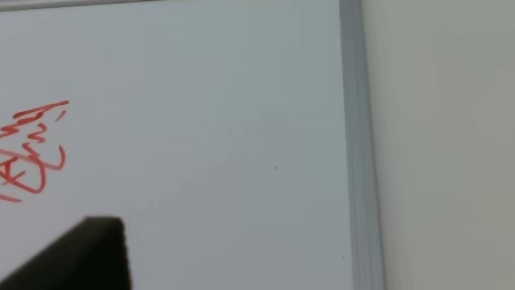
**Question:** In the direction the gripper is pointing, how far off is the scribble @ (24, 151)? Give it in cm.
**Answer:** Roughly 33.0 cm.

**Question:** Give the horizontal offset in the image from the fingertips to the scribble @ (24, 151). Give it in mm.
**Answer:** Just about 226 mm to the left.

